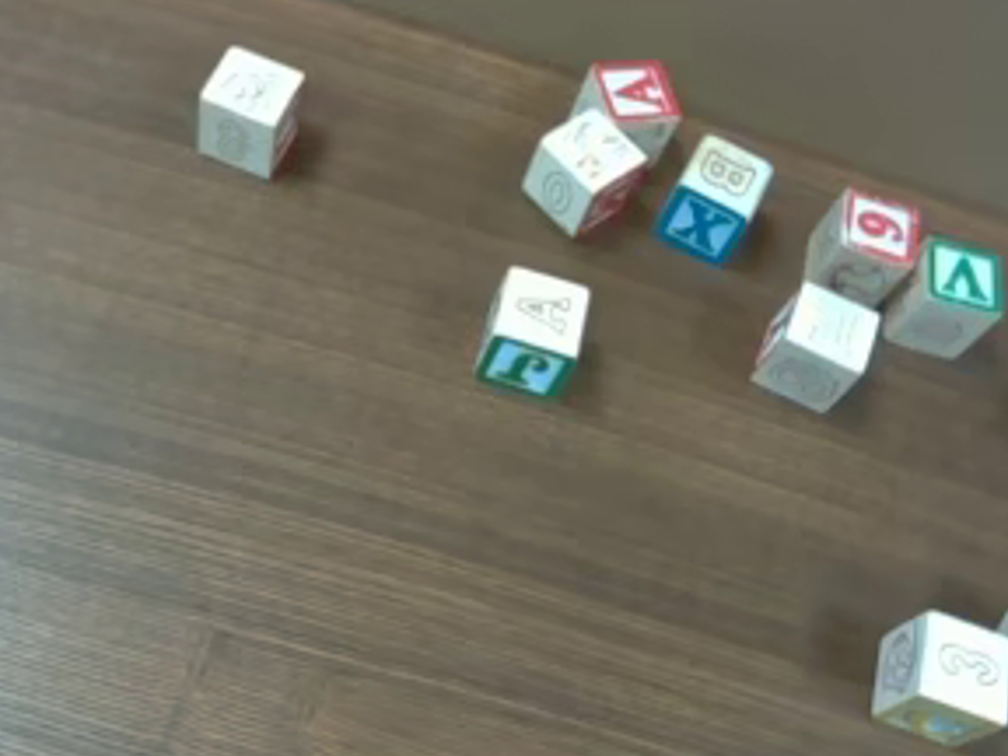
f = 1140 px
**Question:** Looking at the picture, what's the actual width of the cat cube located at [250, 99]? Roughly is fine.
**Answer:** 4 cm

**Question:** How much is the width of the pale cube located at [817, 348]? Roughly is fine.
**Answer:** 4 cm

